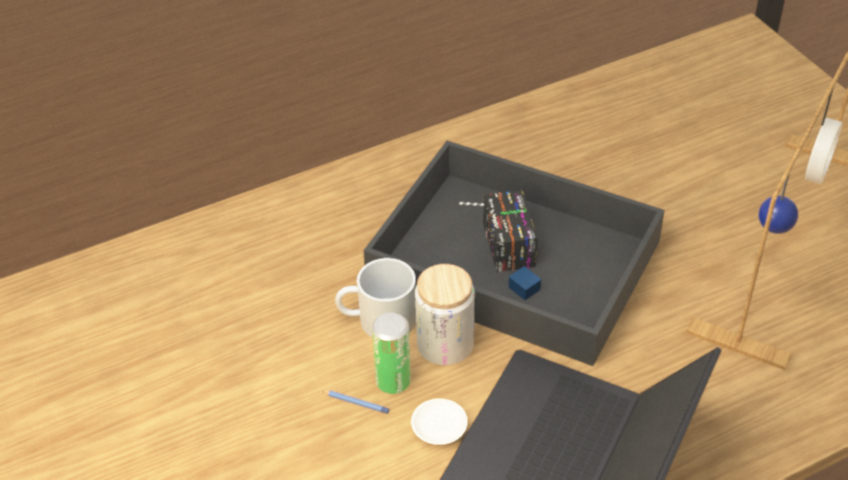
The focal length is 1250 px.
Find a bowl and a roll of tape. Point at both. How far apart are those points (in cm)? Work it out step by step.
Bowl: at (439, 421), depth ≈ 184.8 cm
Roll of tape: at (823, 151), depth ≈ 194.3 cm
Gap in the image plane ≈ 72.3 cm
Depth gap = 194.3 − 184.8 = 9.5 cm
Straight-line distance = √(gap in the image plane² + depth gap²) = √(72.3² + 9.5²) = 72.9 cm
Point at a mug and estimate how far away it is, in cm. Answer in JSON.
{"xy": [383, 286], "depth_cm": 200.1}
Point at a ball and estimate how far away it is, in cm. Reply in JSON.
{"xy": [780, 215], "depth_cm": 179.9}
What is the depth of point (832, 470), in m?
2.784
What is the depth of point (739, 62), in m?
2.448
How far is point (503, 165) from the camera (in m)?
2.148
